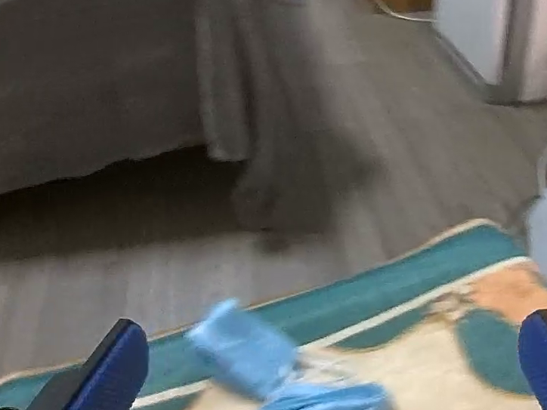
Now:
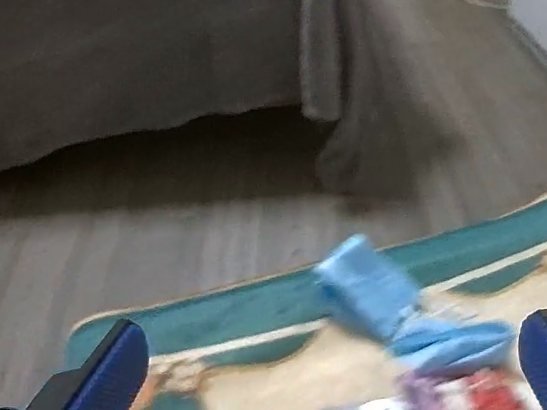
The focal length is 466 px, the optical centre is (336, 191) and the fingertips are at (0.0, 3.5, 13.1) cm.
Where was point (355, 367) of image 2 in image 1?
out of view
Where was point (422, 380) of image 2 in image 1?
out of view
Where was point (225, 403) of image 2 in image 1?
out of view
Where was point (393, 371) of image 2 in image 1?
out of view
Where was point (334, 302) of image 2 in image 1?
[211, 365]
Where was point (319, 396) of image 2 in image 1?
out of view
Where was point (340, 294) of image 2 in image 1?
[213, 359]
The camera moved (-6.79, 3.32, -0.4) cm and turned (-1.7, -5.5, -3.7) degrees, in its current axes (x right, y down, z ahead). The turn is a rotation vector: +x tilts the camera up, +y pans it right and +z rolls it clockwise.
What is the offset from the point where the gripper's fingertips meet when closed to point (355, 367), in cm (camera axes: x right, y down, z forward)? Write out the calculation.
In image 1: out of view, so can't triangulate
Estimated depth ≈ 32.5 cm
Right of the camera ≈ 1.4 cm
Down from the camera ≈ 12.9 cm
Offset = (right, down, depth) - fingertips = (1.4, 12.9, 32.5) - (0.0, 3.5, 13.1) = (1.4, 9.4, 19.4) cm
If I closed now, would that point be between the fingertips? no
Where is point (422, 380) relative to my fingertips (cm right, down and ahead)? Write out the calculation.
In image 1: out of view, so can't triangulate
Estimated depth ≈ 28.3 cm
Right of the camera ≈ 5.7 cm
Down from the camera ≈ 12.4 cm
Offset = (right, down, depth) - fingertips = (5.7, 12.4, 28.3) - (0.0, 3.5, 13.1) = (5.7, 8.9, 15.2) cm
If I closed now, would that point be between the fingertips? no
